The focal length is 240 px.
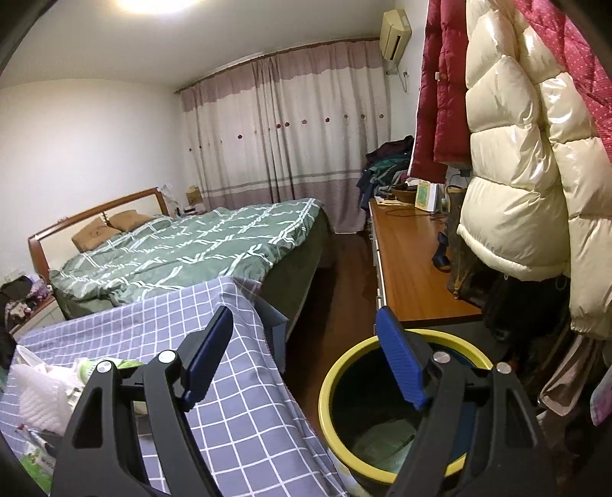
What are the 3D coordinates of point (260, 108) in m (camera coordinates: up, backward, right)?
(1.859, -2.643, -0.567)

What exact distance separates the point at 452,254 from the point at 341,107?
2540 millimetres

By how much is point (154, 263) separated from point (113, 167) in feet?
6.28

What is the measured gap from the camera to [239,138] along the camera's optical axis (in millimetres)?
2854

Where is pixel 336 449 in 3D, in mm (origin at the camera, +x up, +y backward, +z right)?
(-202, -173, 33)

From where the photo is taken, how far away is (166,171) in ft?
9.24

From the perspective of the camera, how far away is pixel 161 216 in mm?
2459

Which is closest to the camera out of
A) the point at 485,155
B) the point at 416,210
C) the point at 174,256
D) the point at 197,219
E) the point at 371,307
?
the point at 485,155

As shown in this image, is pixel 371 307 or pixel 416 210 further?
pixel 371 307

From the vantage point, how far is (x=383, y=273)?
2.547 feet

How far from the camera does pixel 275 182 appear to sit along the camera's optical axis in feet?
9.76

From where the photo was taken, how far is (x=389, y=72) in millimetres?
2159

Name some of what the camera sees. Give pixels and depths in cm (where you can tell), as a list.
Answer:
- green bed (191,248): 130.2 cm
- foam net (38,401)
- wooden desk (409,267): 77.5 cm
- bin (386,405): 33.8 cm

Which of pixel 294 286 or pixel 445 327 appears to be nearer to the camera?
pixel 445 327

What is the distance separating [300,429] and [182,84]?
4.11 m

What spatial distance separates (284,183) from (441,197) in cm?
206.0

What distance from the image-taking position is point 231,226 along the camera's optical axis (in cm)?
167.1

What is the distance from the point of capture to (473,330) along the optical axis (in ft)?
1.52
